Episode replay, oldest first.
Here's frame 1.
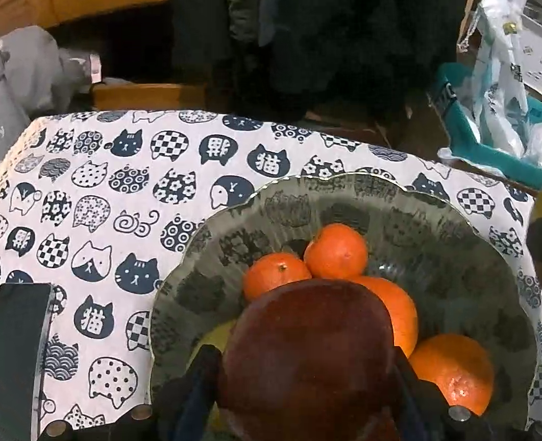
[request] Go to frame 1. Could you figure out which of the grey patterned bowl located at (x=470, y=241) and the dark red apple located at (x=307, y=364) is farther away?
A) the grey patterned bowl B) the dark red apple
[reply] A) the grey patterned bowl
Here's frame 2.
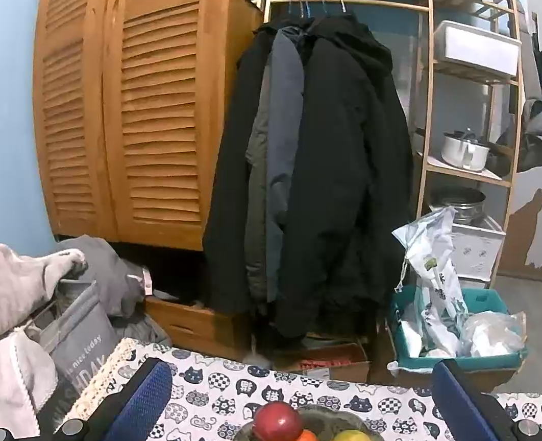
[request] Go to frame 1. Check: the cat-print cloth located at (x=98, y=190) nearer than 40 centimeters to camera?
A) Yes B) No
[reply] A) Yes
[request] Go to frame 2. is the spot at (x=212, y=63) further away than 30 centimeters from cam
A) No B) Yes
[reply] B) Yes
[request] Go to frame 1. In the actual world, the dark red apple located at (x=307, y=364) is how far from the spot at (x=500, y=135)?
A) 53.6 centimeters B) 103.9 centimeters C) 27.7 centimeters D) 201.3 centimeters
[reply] A) 53.6 centimeters
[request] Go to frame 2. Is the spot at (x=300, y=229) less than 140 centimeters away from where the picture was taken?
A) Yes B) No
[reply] A) Yes
